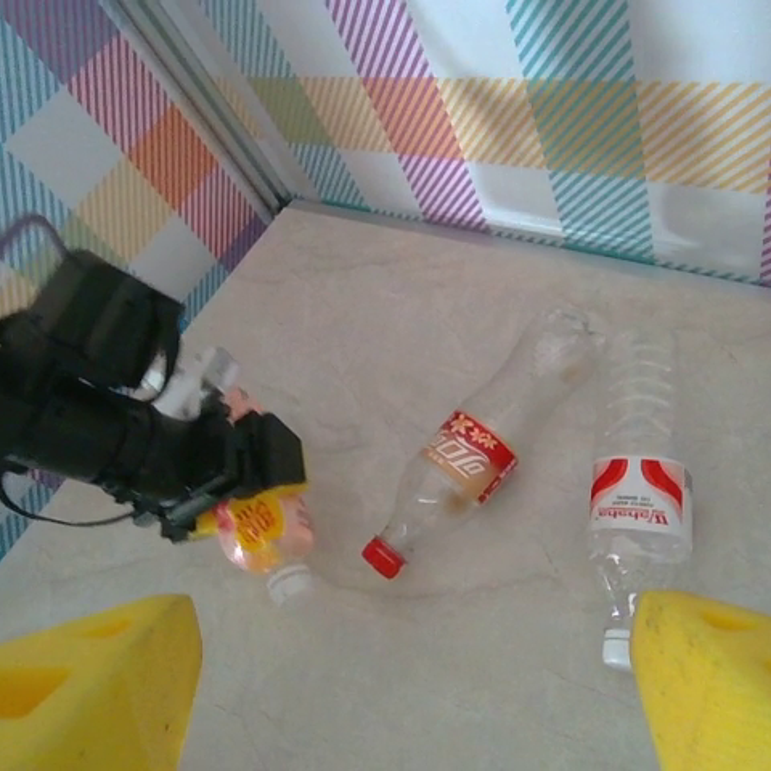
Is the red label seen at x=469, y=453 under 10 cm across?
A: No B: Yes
B
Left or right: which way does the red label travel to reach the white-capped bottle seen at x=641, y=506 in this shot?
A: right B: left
A
